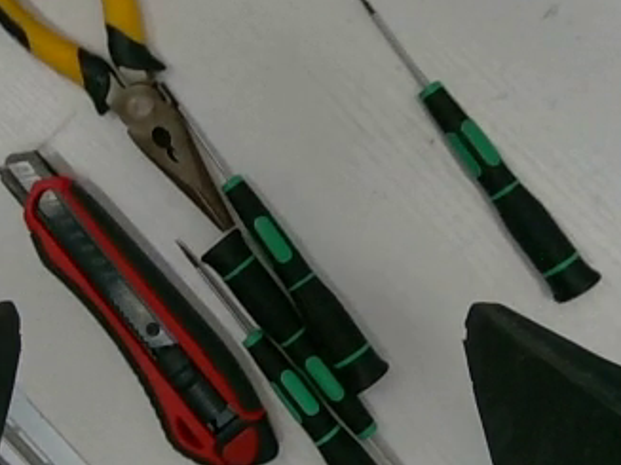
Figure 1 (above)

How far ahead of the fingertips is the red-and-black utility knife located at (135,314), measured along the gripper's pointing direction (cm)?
8.3 cm

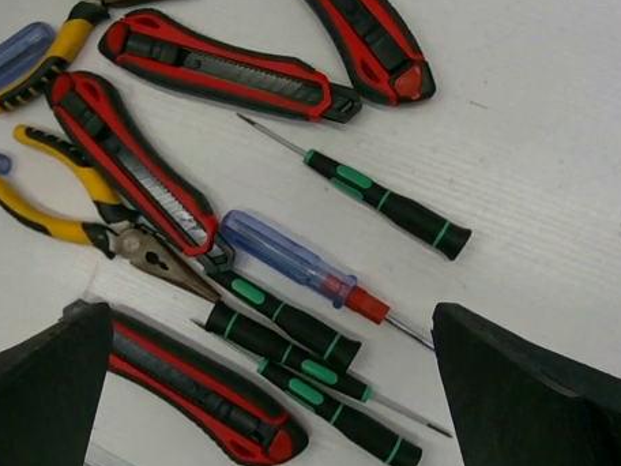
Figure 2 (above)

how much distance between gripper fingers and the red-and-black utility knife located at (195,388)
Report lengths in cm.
16.7 cm

